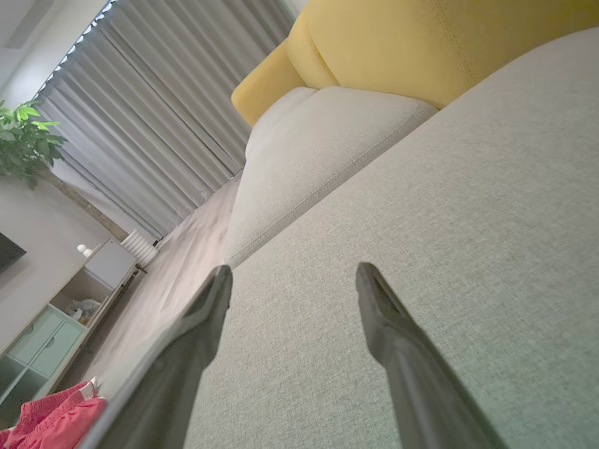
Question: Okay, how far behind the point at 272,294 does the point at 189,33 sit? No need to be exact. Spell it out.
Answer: nine feet

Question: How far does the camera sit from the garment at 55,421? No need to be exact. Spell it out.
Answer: one foot

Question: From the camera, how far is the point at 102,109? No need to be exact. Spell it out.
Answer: eleven feet

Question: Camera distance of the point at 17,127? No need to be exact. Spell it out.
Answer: nine feet

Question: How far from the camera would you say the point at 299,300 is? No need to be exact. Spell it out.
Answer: one foot

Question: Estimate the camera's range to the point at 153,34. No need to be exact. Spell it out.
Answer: ten feet

